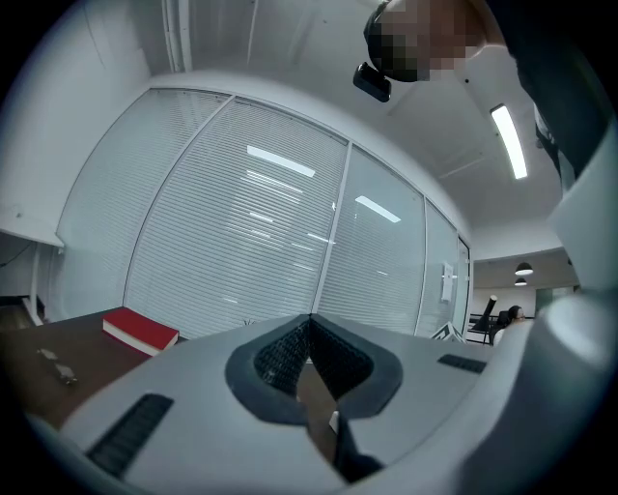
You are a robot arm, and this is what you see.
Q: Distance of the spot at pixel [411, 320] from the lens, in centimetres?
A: 106.2 cm
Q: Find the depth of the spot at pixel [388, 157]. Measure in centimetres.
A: 128.7 cm
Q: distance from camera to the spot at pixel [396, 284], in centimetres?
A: 103.7 cm
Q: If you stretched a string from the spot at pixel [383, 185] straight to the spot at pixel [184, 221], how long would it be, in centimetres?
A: 148.0 cm
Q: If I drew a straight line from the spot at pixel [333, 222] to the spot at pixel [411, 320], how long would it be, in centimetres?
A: 112.6 cm
